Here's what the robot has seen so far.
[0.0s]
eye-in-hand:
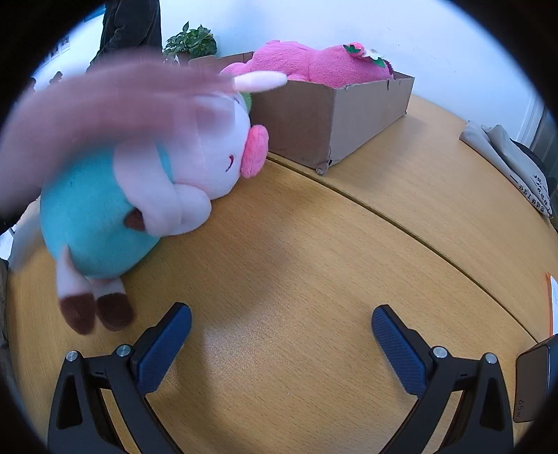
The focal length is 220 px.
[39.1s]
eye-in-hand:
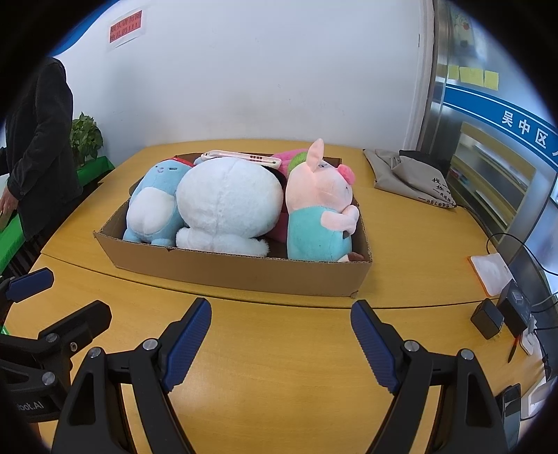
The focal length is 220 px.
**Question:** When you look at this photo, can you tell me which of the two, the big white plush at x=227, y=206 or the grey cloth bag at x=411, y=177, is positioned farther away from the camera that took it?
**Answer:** The grey cloth bag

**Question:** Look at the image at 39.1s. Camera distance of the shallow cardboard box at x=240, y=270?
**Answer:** 277 millimeters

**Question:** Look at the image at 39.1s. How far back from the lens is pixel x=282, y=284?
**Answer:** 293 millimeters

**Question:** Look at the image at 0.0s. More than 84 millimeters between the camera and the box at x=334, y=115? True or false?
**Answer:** True

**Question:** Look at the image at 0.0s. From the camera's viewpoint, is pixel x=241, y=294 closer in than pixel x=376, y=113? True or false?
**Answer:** True

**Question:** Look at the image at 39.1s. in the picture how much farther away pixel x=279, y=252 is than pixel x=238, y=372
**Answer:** 141 millimeters

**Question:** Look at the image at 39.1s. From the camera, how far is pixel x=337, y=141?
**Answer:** 868 millimeters

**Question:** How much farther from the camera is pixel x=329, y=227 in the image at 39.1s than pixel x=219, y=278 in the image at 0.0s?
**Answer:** 137 millimeters

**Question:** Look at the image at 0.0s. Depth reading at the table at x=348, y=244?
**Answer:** 141 millimeters

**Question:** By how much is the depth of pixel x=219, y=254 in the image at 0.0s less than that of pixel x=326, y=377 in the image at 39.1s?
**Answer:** 86 millimeters

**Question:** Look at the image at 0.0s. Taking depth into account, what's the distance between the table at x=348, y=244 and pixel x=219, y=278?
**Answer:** 87 millimeters

